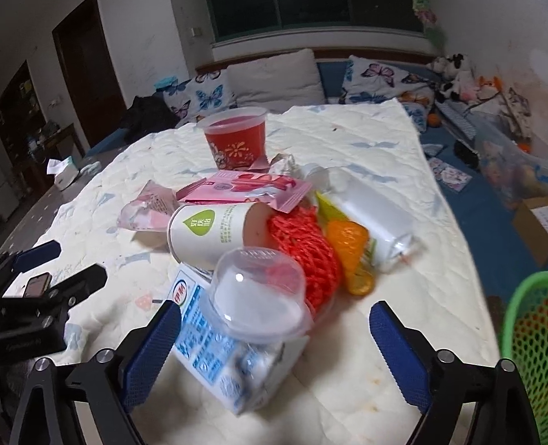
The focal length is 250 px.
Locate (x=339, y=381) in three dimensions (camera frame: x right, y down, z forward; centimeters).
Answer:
(4.9, 11.8, 15.6)

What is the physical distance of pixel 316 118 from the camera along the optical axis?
546mm

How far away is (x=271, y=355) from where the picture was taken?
4.96 inches

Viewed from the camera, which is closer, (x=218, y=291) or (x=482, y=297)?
(x=218, y=291)

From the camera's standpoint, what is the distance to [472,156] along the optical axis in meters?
0.821

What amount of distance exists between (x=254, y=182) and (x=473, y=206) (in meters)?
0.831

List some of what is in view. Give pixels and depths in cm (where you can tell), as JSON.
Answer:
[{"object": "milk carton", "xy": [228, 359], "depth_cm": 13.6}, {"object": "clear plastic dome", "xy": [258, 297]}, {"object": "tipped paper cup", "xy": [211, 229], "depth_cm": 19.5}]

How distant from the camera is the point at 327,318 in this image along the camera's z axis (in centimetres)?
19.9

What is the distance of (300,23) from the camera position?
1.840 m

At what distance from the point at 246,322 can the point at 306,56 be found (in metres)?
1.662

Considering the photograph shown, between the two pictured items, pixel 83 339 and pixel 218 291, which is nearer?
pixel 218 291

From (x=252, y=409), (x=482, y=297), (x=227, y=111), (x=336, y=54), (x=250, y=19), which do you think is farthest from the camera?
(x=250, y=19)

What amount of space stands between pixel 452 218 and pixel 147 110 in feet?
6.789

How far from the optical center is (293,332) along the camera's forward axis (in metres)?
0.129

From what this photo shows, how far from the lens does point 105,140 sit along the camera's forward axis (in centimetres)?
152.7

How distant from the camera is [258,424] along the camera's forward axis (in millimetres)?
138

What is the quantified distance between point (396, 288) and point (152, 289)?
25.2 cm

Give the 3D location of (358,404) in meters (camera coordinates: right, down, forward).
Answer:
(0.061, 0.130, 0.139)
